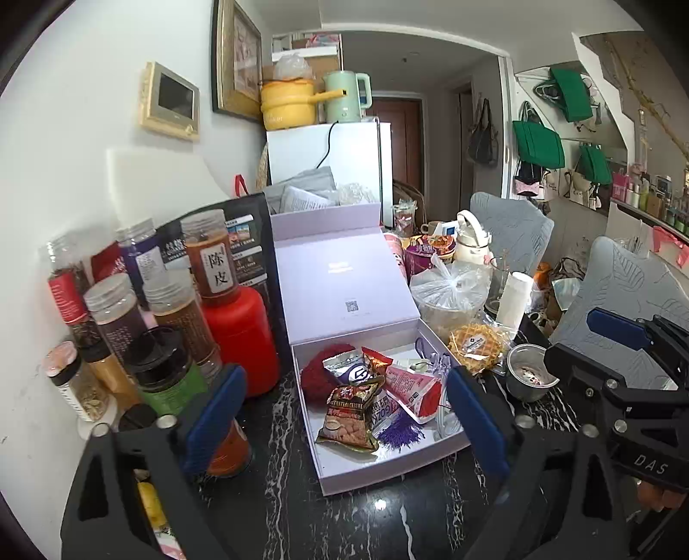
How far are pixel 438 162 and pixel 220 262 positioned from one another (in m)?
3.58

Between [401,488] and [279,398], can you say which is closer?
[401,488]

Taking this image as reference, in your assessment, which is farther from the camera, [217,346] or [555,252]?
[555,252]

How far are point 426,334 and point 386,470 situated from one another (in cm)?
23.8

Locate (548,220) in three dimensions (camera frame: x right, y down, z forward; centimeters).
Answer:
(56.3, -19.4, 54.5)

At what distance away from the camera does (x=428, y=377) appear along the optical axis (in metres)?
0.34

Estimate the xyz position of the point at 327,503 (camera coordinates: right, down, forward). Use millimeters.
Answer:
(-18, 240, 229)

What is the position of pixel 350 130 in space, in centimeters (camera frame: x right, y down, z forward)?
(2.9, -64.1, 91.5)

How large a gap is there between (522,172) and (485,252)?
5.192 feet

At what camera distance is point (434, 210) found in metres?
3.56

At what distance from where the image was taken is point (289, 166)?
97.5 cm

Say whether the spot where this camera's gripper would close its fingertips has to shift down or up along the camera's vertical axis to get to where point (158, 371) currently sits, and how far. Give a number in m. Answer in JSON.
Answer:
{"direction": "down", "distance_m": 0.034}

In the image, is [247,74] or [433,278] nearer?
[433,278]

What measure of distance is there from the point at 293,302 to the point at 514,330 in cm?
41.9

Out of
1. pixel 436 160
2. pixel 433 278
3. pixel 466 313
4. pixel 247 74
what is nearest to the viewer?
pixel 466 313

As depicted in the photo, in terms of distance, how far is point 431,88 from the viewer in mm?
2570

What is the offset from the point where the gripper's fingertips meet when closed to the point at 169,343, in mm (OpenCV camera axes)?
(-161, 13, 75)

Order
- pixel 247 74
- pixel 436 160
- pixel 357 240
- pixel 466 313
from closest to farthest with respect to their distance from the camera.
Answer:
pixel 466 313, pixel 357 240, pixel 247 74, pixel 436 160

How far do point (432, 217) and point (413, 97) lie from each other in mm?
1849

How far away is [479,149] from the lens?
1.79 metres

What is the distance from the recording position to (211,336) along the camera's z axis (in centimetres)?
28.7

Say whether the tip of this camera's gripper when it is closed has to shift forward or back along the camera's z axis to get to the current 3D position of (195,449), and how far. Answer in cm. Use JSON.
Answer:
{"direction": "back", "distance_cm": 6.5}

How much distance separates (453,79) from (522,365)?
3127 mm

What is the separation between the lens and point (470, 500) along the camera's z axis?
20.7 cm

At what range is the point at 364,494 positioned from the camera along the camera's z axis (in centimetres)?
23.8

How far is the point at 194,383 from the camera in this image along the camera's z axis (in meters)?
0.22

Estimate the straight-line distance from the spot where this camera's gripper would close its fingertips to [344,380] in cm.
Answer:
21.6
